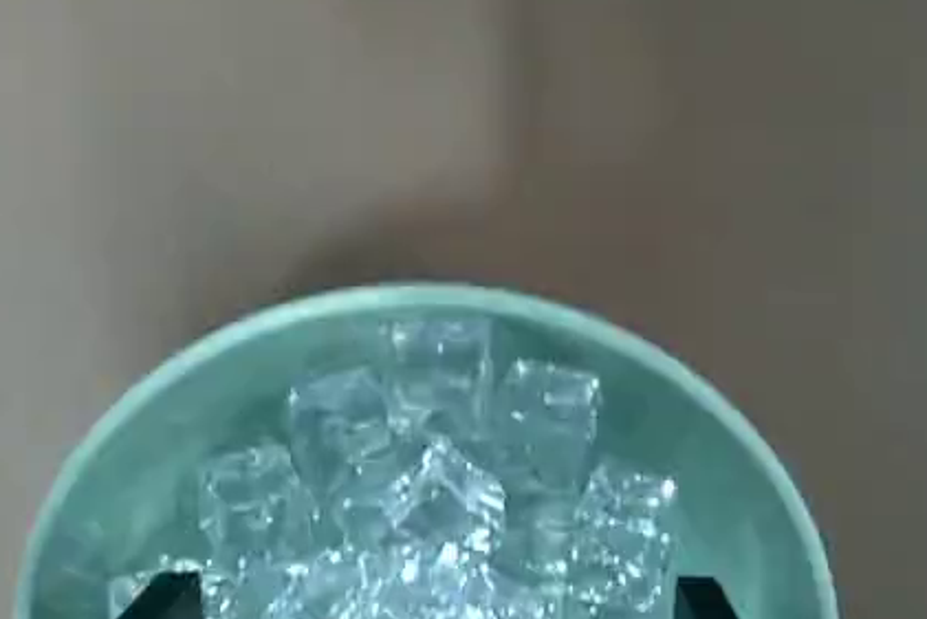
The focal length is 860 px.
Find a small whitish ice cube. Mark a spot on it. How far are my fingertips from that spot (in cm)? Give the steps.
Where the fingertips would meet: at (443, 593), depth: about 15.6 cm
Small whitish ice cube: at (544, 402), depth: about 16.0 cm
Ahead = object depth - fingertip depth = 16.0 - 15.6 = 0.4 cm
Right of the fingertips: about 1.9 cm
Down from the fingertips: about -3.5 cm
Straight-line distance = sqrt(ahead^2 + right^2 + down^2) = sqrt(0.4^2 + 1.9^2 + (-3.5)^2) = 4.0 cm
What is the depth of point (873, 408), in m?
0.186
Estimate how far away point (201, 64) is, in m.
0.168
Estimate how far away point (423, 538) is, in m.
0.167
